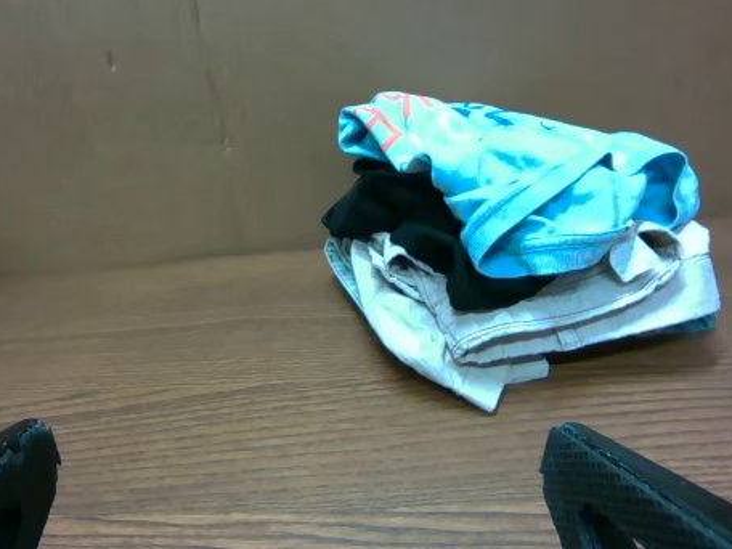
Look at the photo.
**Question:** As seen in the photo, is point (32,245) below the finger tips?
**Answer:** no

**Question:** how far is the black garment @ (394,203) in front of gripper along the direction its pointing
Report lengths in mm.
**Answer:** 340

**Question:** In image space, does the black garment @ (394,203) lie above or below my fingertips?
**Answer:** above

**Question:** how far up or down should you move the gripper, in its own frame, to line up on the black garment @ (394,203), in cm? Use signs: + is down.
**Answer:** +6.6

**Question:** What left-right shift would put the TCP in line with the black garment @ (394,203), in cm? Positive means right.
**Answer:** +7.7

